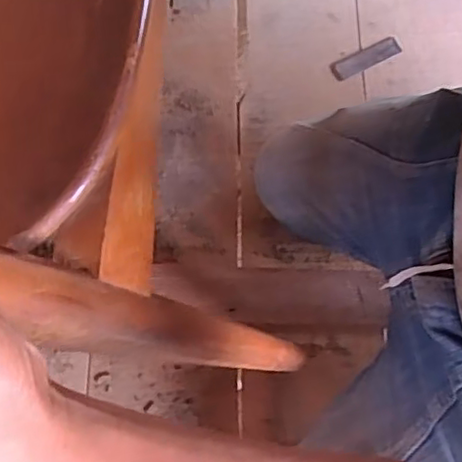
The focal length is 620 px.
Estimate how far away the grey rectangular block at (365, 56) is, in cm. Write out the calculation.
Edge pixels: (332, 74), (398, 42)
Actual span ~ 11.7 cm
Span in the image = sqrt((398 - 332)**2 + (74 - 42)**2) = 73 px
Depth = focal length * actual span / span in the image = 620 * 11.7 / 73 = 99.4 cm
